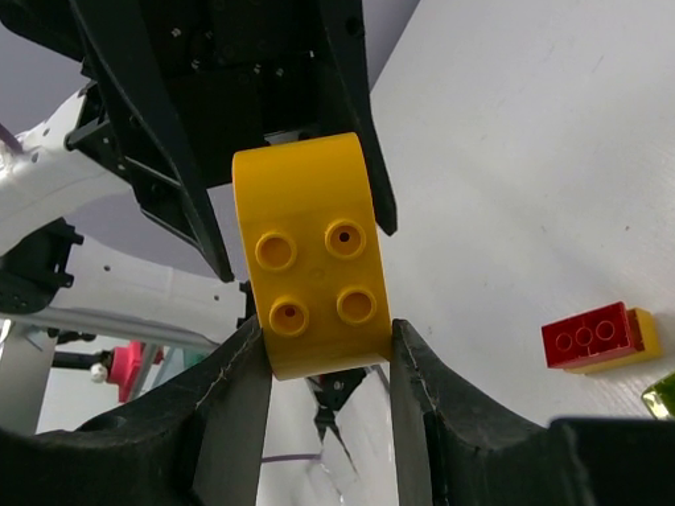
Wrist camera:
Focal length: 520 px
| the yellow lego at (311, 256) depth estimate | 13 cm. |
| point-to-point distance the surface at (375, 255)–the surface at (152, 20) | 13 cm. |
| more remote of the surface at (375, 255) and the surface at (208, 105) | The surface at (208, 105). |
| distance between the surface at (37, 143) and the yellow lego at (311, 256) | 31 cm. |
